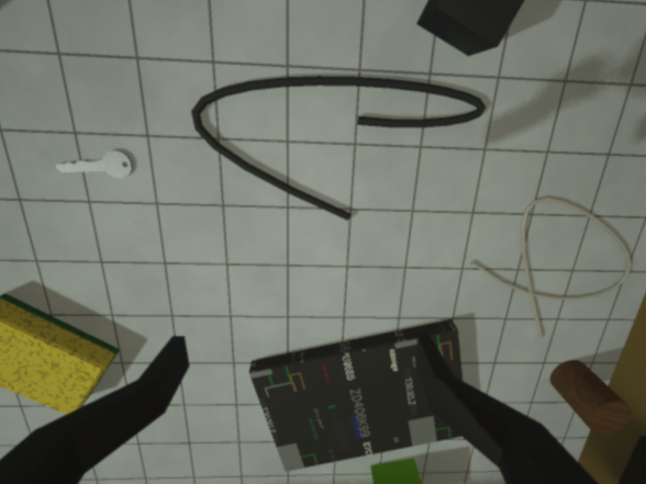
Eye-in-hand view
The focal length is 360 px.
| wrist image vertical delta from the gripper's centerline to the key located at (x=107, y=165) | 5.5 cm up |
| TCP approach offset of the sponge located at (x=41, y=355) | 11.8 cm |
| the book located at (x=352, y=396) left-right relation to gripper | right |
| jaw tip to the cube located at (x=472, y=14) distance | 20.6 cm |
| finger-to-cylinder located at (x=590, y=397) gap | 30.3 cm |
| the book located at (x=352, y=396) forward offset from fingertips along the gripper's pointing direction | 13.7 cm |
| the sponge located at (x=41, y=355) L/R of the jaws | left |
